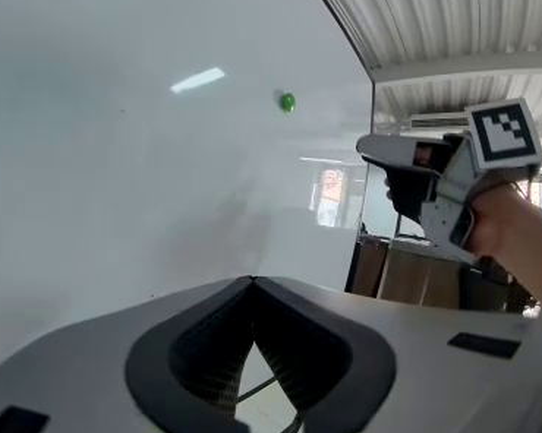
Which of these is closer to the viewer: the magnet at (286, 104) or point (325, 78)? Answer: The magnet at (286, 104).
Estimate the camera's range to point (323, 120). Report lengths in cm. Answer: 43.0 centimeters.
Who's closer to the camera, point (246, 0) or point (106, 85)? Answer: Point (106, 85).
Point (255, 9) farther than point (431, 167) by in cm? Answer: 3.7 centimeters.
Range to point (123, 147) in cm? Answer: 16.9 centimeters.
Distance of the magnet at (286, 104) relative to point (431, 167) in cm? Answer: 23.0 centimeters.
